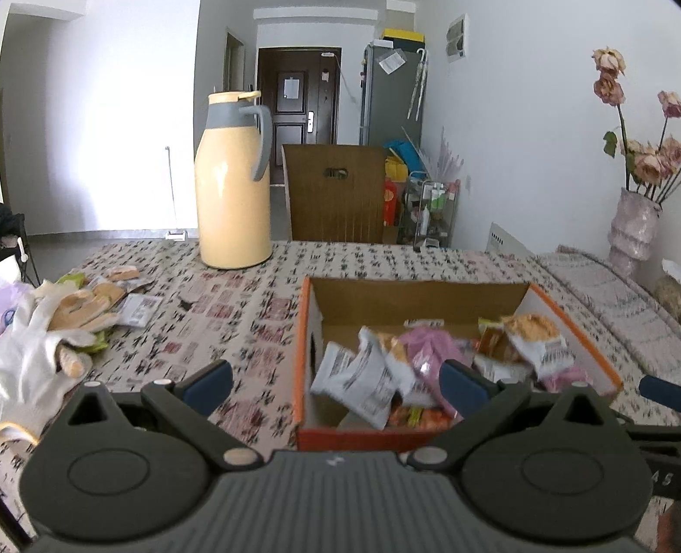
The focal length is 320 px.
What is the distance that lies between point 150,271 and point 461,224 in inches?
73.26

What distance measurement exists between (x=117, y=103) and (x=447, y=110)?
2794 millimetres

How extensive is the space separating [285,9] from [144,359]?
4.80 m

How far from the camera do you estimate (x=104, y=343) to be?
0.32 meters

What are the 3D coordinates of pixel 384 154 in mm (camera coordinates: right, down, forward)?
(171, -479, 1203)

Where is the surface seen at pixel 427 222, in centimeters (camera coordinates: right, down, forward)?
(58.1, -36.5, 209.9)

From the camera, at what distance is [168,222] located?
263.7 centimetres

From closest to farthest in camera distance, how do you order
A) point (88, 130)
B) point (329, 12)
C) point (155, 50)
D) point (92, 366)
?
1. point (92, 366)
2. point (155, 50)
3. point (88, 130)
4. point (329, 12)

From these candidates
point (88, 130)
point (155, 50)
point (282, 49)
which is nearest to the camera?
point (155, 50)

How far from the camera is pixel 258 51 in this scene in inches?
148.68

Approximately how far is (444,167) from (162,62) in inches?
97.76

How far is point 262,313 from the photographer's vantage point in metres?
0.44

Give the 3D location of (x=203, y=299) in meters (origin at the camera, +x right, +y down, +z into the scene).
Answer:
(-0.207, 0.035, 0.462)

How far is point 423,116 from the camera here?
275.6 centimetres

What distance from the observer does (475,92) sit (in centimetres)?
162.9

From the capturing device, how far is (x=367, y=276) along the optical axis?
566 mm

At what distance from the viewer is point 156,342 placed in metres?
0.36

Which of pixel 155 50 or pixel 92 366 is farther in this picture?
pixel 155 50

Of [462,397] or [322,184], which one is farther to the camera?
[322,184]

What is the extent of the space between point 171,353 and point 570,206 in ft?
4.06

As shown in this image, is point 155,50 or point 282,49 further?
point 282,49

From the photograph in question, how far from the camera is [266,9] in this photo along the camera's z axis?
3249 millimetres

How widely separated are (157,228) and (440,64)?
2.87 meters
